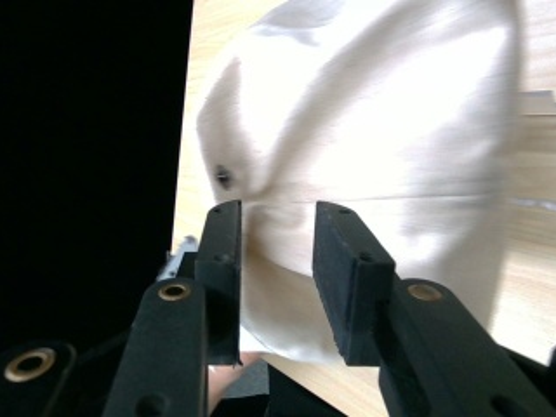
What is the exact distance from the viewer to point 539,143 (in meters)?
0.29

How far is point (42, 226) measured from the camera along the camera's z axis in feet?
2.93

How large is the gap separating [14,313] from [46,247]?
188mm

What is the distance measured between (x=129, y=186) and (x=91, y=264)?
0.792 ft

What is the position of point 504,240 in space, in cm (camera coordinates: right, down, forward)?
(17.3, 2.5, 30.3)

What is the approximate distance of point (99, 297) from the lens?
1.05 metres

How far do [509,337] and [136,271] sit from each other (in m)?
1.01

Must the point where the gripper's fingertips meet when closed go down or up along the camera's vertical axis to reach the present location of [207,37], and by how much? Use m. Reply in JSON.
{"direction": "up", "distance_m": 0.265}

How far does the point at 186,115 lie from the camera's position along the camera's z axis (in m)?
0.60

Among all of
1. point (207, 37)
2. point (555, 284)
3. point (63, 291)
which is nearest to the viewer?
point (555, 284)

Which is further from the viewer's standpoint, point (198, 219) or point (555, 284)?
point (198, 219)

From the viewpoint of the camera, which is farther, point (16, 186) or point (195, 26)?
point (16, 186)

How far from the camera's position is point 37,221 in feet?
2.89

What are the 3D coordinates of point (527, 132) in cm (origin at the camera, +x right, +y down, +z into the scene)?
(18.2, -5.6, 29.2)

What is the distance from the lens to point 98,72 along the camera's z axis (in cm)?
89.4

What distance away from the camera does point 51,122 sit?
2.781 ft

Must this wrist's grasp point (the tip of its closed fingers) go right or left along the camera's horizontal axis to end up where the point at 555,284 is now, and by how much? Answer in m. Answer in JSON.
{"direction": "right", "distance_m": 0.196}

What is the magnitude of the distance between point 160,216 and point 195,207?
567 millimetres

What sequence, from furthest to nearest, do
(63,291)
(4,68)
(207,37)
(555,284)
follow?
(63,291) → (4,68) → (207,37) → (555,284)

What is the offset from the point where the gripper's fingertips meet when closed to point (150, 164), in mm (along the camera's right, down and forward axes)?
(-360, -131, 924)

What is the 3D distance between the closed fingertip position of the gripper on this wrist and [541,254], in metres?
0.26

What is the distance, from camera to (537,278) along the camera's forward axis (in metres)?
0.29

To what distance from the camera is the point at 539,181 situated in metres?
0.29

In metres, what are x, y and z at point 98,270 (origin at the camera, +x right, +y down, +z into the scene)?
(-0.506, 0.174, 1.021)

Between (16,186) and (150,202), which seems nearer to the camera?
(16,186)

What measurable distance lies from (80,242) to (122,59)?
0.49 metres

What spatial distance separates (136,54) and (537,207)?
946mm
